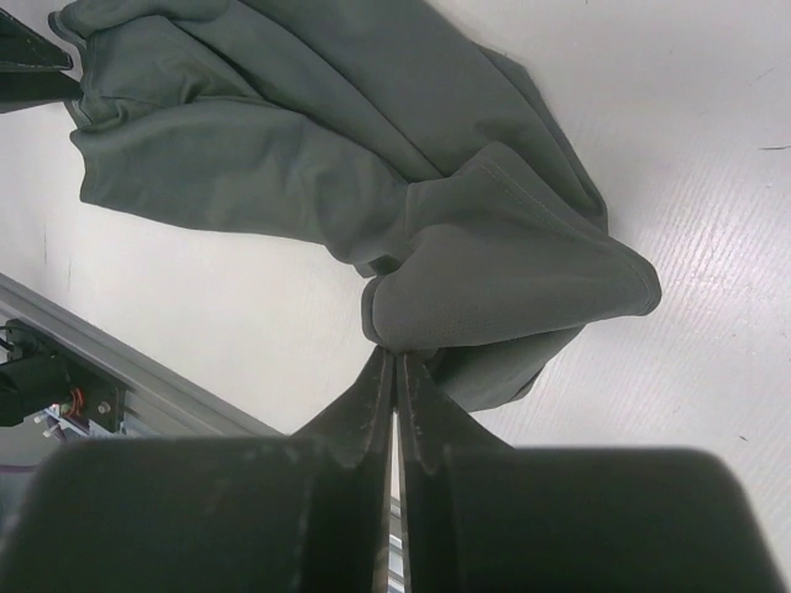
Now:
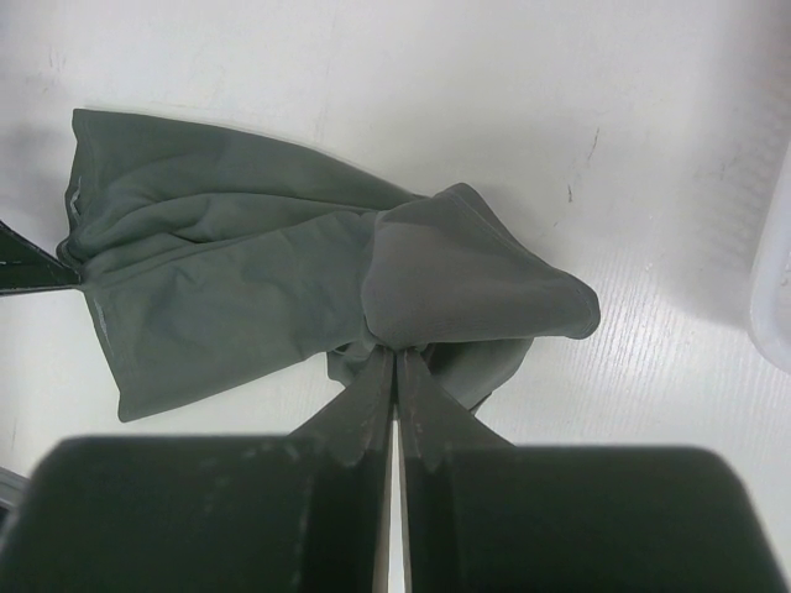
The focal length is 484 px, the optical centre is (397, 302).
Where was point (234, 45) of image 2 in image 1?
out of view
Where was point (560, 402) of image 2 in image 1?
[732, 304]
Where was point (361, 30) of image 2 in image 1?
out of view
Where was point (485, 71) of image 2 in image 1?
out of view
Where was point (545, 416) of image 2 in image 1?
[706, 320]
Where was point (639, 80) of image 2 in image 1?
out of view
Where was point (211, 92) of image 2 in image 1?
out of view
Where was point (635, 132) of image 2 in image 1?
out of view
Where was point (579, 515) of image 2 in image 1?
on the gripper
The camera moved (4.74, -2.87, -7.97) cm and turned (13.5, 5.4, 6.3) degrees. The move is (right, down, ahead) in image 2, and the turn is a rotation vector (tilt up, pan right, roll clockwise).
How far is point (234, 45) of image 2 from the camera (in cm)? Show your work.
Same point in image 1: out of view, so can't triangulate
Estimated depth ~ 44.3 cm
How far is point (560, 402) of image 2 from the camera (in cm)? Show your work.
Same point in image 1: (732, 304)
Lens distortion: small
Corrected for the turn = (732, 304) rotated by (-13.5, -5.4, -6.3) degrees = (679, 383)
Disparity in x = 679 - 560 = 119 px
Pixels from centre = 679 - 397 = 282 px
Depth = (focal length * move right - pixels from centre * move ahead) / disparity = (484 * 4.74 - 282 * (-7.97)) / 119 = (2294.16 - (-2247.54)) / 119 = 4541.7 / 119 = 38.2 cm
